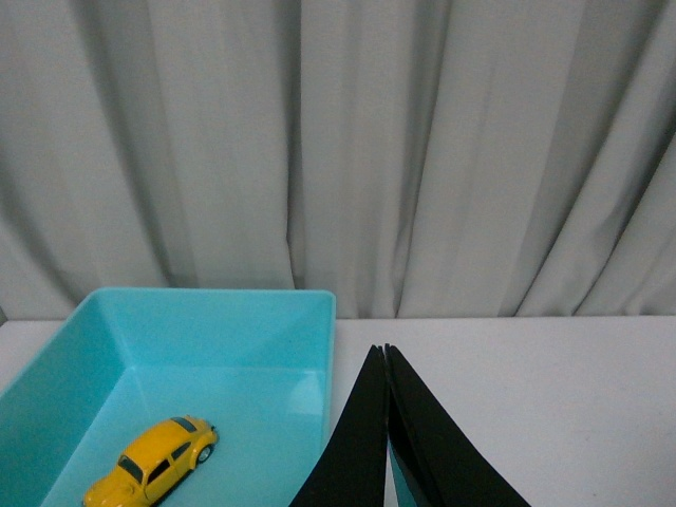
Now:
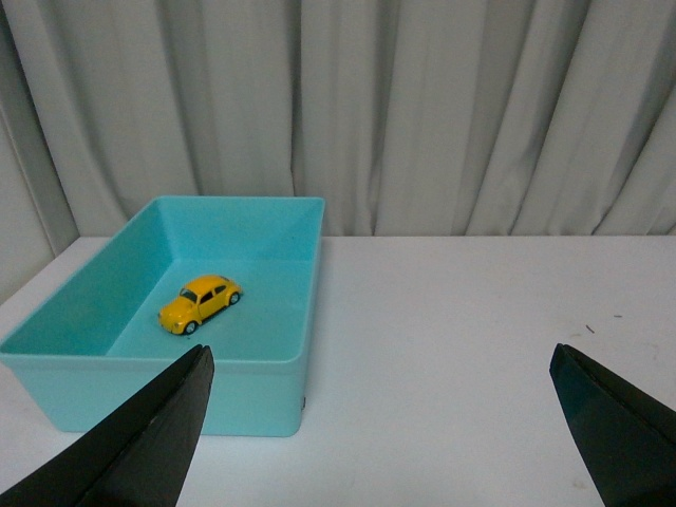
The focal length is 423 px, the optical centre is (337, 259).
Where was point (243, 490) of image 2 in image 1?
out of view
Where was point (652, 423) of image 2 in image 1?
on the gripper
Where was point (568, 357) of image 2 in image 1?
on the gripper
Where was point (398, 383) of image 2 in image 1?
hidden
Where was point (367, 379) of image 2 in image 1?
hidden
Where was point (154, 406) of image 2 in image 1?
on the gripper
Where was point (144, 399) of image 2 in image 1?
on the gripper
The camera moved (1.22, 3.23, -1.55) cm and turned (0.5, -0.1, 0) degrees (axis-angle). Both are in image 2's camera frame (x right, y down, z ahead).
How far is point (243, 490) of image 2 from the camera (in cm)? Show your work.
Match in image 1: out of view, so can't triangulate
Estimated depth ≈ 32.4 cm
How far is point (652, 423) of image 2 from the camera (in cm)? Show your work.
Match in image 1: it moves with the camera, so can't triangulate
Estimated depth ≈ 7.3 cm
